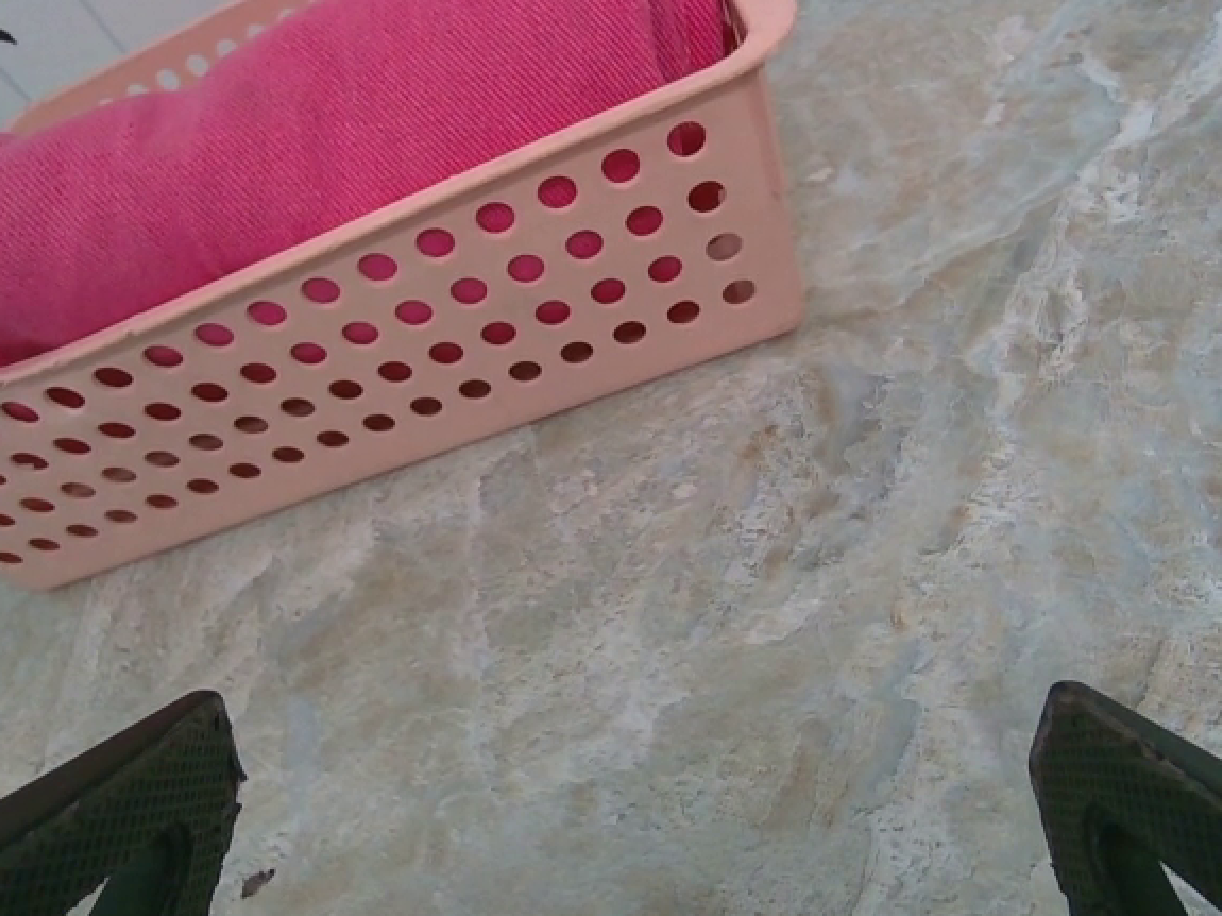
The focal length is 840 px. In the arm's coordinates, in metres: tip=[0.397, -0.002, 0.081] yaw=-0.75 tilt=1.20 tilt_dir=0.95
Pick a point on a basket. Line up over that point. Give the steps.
Basket: pixel (421, 330)
Spot straight below the gripper: (771, 885)
Offset right in the image: about -0.062 m
Offset up in the image: about 0.119 m
Image right, in the arm's axes = (cos(yaw), sin(yaw)) = (cos(-0.75), sin(-0.75)) = (0.732, -0.682)
Image up, in the arm's axes = (-sin(yaw), cos(yaw)) = (0.682, 0.732)
Move = offset right * image right + offset up * image up = -0.062 * (0.732, -0.682) + 0.119 * (0.682, 0.732) = (0.036, 0.129) m
Goal = tip + move = (0.397, -0.002) + (0.036, 0.129) = (0.433, 0.127) m
Distance to move = sqrt(0.036^2 + 0.129^2) = 0.134 m
Lined up to begin with (within 0.02 m)? 0.134 >= 0.02, so no
